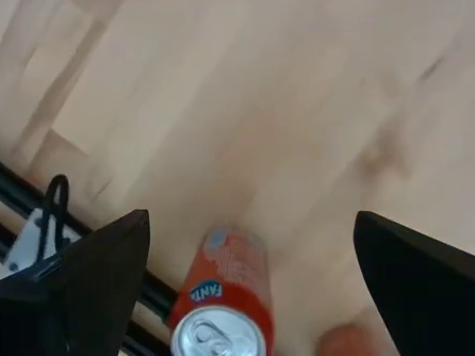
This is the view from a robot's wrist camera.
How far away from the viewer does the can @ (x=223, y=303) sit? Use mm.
196 millimeters
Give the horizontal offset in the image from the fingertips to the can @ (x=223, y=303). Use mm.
Left 3 millimeters
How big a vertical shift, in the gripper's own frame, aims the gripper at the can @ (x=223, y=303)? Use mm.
Down 84 millimeters
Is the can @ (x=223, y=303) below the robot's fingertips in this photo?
Yes
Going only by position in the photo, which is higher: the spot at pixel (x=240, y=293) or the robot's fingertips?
The robot's fingertips
